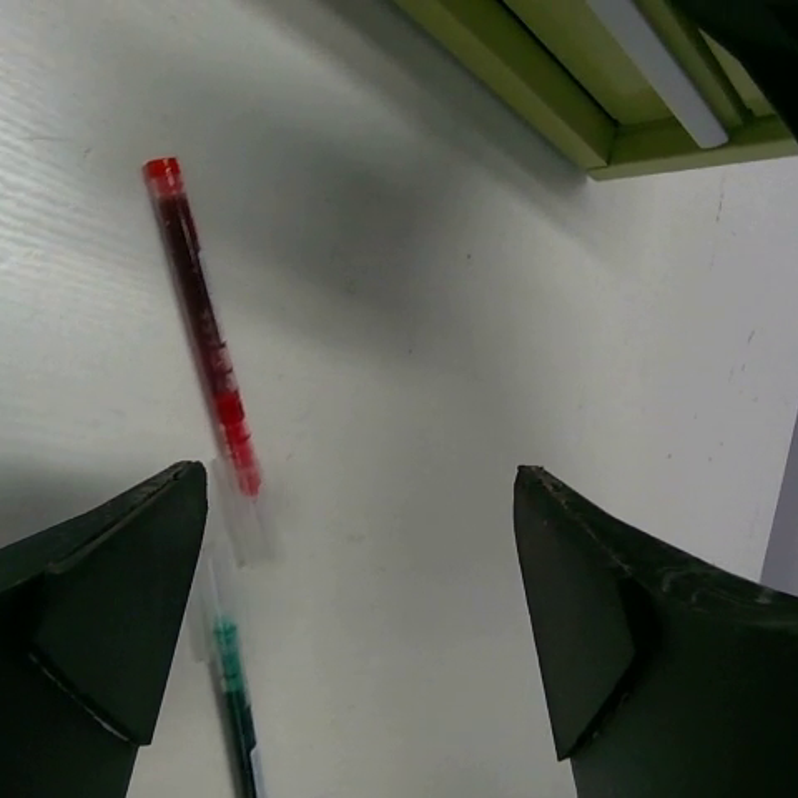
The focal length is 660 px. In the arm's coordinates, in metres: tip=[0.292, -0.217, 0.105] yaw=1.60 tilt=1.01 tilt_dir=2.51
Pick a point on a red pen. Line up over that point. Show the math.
Red pen: at (162, 173)
Going straight down, the gripper lands at: (174, 427)
Gap right in the image: about -0.004 m
Gap up in the image: about 0.078 m
Image right, in the arm's axes = (cos(yaw), sin(yaw)) = (cos(1.60), sin(1.60)) = (-0.029, 1.000)
Image up, in the arm's axes = (-sin(yaw), cos(yaw)) = (-1.000, -0.029)
Move = gap right * image right + gap up * image up = -0.004 * (-0.029, 1.000) + 0.078 * (-1.000, -0.029) = (-0.078, -0.006) m
Target = tip + move = (0.292, -0.217) + (-0.078, -0.006) = (0.214, -0.223) m
Length of the move = sqrt((-0.078)^2 + (-0.006)^2) = 0.078 m
Lined up before the move (within 0.02 m)? 0.078 >= 0.02, so no
